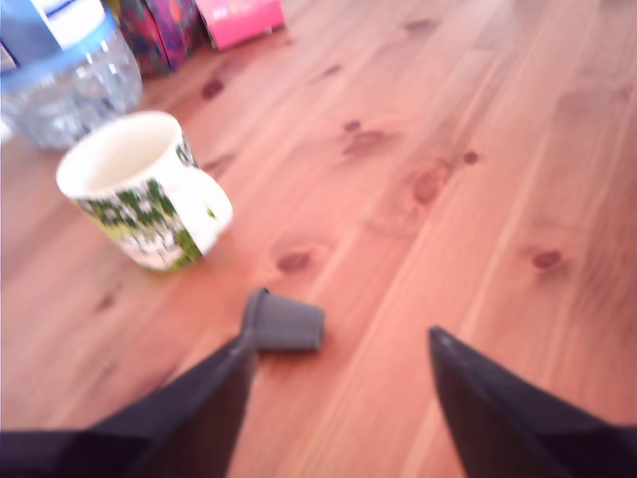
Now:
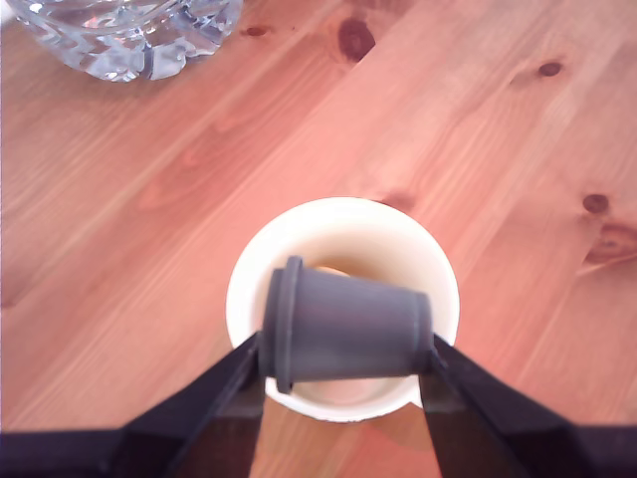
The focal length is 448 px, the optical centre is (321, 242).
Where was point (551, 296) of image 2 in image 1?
[317, 178]
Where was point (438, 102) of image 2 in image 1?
[259, 106]
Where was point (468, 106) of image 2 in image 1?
[278, 103]
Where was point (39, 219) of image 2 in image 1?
[8, 223]
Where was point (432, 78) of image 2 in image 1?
[257, 96]
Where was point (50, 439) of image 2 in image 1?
on the gripper
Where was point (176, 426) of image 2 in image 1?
on the gripper
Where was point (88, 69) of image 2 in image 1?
[44, 142]
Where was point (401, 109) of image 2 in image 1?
[236, 115]
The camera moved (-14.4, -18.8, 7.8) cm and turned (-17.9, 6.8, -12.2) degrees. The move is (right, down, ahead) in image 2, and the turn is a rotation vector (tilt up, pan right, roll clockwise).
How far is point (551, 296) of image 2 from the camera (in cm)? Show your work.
In image 1: (317, 178)
Lens distortion: small
Corrected for the turn = (317, 178) rotated by (17.9, -6.8, 12.2) degrees = (292, 18)
Parallax in y = 18 - 296 = -278 px
Pixels from centre = 18 - 242 = -224 px
Depth = (focal length * move down - pixels from centre * move ahead) / parallax = (448 * (-18.8) - (-224) * 7.8) / (-278) = (-8422.4 - (-1747.2)) / (-278) = -6675.2 / (-278) = 24.0 cm
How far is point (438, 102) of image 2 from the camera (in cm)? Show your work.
In image 1: (259, 106)
Lens distortion: small
Corrected for the turn = (259, 106) rotated by (17.9, -6.8, 12.2) degrees = (241, -93)
Parallax in x = 241 - 438 = -197 px
Pixels from centre = 241 - 321 = -80 px
Depth = (focal length * move right - pixels from centre * move ahead) / parallax = (448 * (-14.4) - (-80) * 7.8) / (-197) = (-6451.2 - (-624)) / (-197) = -5827.2 / (-197) = 29.6 cm
